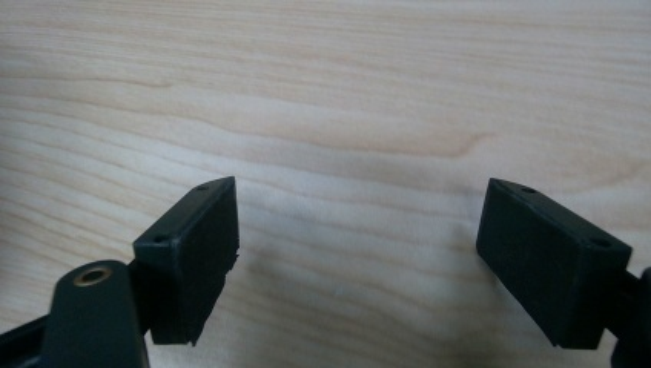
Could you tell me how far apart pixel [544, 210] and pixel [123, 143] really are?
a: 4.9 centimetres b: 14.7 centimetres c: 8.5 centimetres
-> b
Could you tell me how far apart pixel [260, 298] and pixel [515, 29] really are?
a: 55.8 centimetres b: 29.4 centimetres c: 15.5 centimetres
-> c
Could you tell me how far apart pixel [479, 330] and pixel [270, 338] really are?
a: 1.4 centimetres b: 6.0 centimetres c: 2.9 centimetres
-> b
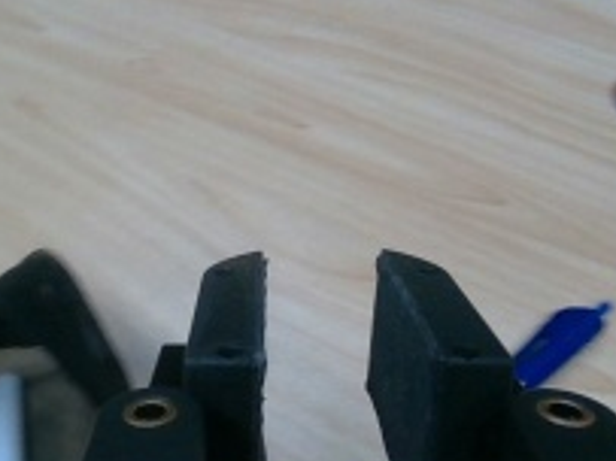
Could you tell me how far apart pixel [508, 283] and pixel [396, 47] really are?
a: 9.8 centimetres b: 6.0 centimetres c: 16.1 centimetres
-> c
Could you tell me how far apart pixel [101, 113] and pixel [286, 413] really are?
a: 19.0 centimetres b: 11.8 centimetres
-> a
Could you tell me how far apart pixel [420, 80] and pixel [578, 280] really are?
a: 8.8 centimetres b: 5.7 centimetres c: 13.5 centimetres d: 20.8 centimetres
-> c
